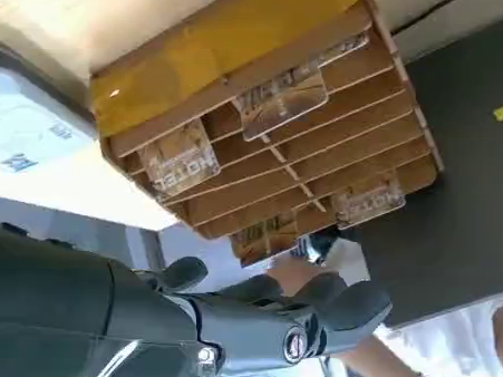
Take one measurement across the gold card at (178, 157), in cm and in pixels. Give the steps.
Actual span ≈ 4.1 cm
Edge pixels: (167, 134), (192, 185)
Span in the image = √((192 - 167)² + (185 - 134)²) = 57 px
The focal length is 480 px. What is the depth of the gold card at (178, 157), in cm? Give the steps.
Depth = focal length · actual span / span in the image = 480 · 4.1 / 57 = 34.5 cm
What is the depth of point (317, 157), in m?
0.38
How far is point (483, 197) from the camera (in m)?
0.38
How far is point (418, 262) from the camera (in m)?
0.38
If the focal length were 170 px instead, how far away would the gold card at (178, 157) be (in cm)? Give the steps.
Depth = focal length · actual span / span in the image = 170 · 4.1 / 57 = 12.2 cm
